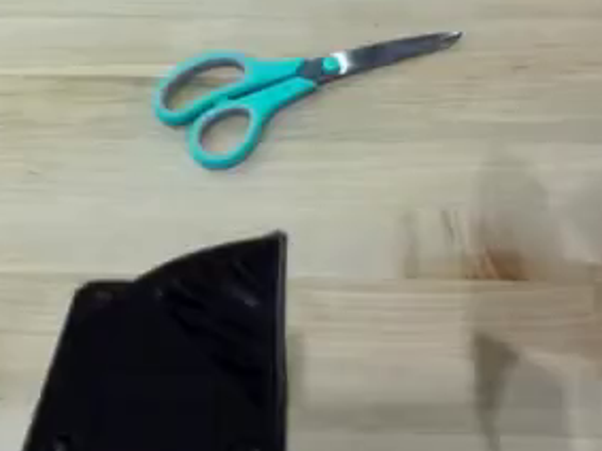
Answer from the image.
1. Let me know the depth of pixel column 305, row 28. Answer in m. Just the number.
0.53
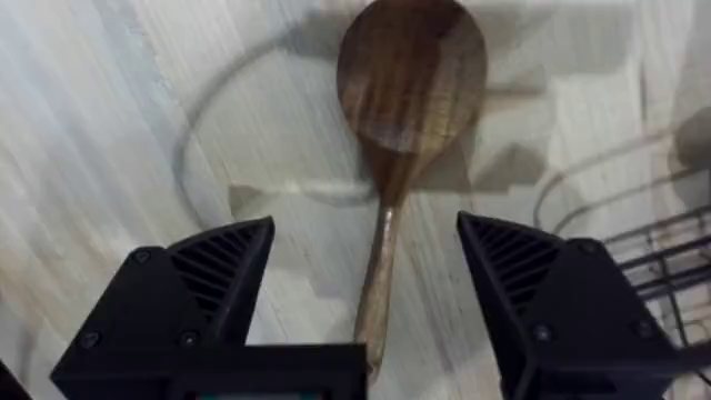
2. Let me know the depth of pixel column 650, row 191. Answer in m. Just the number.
0.22
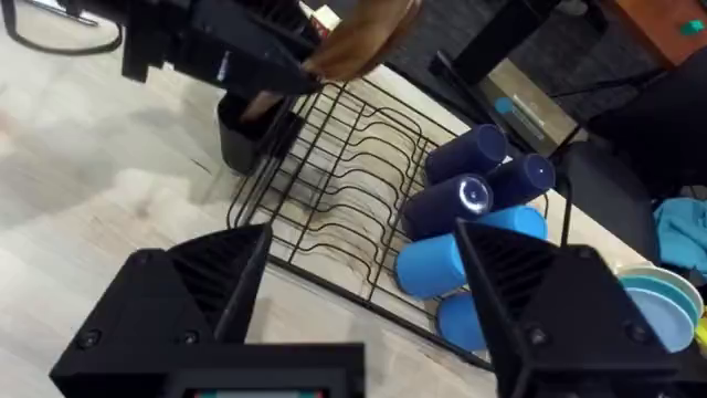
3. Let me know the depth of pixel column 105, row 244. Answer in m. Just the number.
0.43
